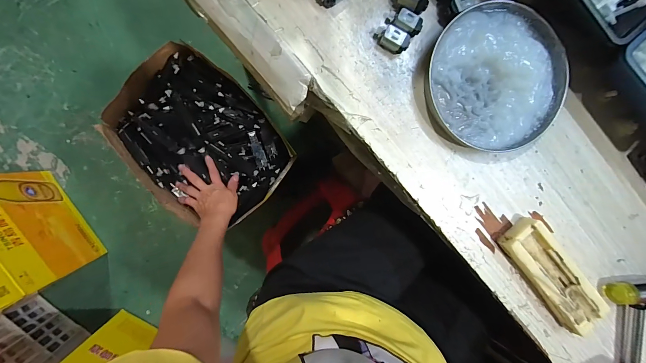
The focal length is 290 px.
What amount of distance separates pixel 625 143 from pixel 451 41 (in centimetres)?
24.7

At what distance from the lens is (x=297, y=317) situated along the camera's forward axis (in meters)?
0.349

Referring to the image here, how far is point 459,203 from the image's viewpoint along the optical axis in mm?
323

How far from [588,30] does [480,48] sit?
0.096 meters

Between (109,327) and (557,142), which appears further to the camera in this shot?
(109,327)

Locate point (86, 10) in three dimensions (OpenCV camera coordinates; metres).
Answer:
(-0.685, -0.495, 0.839)

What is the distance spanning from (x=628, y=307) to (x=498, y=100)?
0.930 feet

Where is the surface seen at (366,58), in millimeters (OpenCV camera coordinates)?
(45, -125, 299)

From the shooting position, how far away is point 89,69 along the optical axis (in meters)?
0.863

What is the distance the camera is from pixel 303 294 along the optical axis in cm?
38.9

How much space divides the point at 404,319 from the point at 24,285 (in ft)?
2.608

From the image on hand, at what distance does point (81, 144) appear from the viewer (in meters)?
0.881

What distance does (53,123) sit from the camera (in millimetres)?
858

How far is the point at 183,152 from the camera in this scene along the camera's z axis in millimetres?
567

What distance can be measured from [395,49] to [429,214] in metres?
0.173

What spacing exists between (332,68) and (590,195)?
0.323 meters

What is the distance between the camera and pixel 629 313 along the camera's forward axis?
34.0 cm

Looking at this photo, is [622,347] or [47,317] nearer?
[622,347]

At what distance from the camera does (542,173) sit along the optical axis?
12.93 inches

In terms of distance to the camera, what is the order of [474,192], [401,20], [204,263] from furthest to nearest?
[204,263]
[474,192]
[401,20]

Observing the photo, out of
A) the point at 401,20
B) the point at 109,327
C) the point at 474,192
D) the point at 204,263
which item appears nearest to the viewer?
the point at 401,20

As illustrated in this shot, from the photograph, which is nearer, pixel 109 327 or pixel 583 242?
pixel 583 242

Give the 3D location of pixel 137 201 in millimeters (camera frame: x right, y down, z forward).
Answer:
(-583, 64, 911)
